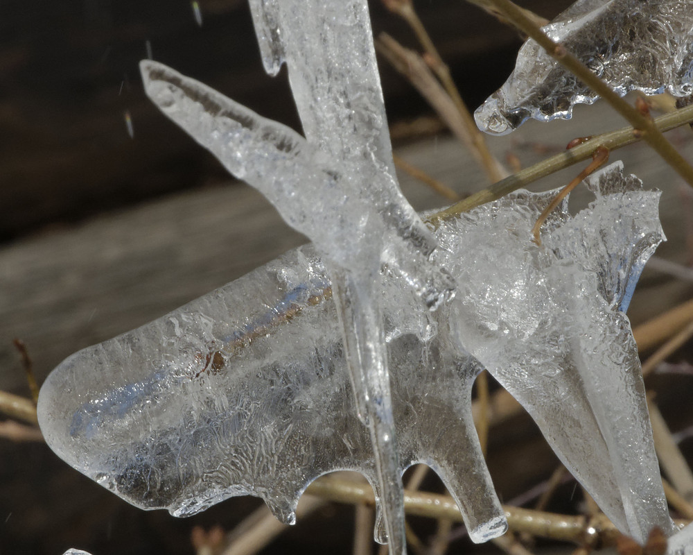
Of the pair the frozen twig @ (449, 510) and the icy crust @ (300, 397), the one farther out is the frozen twig.
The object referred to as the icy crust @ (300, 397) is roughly 4.3 inches long.
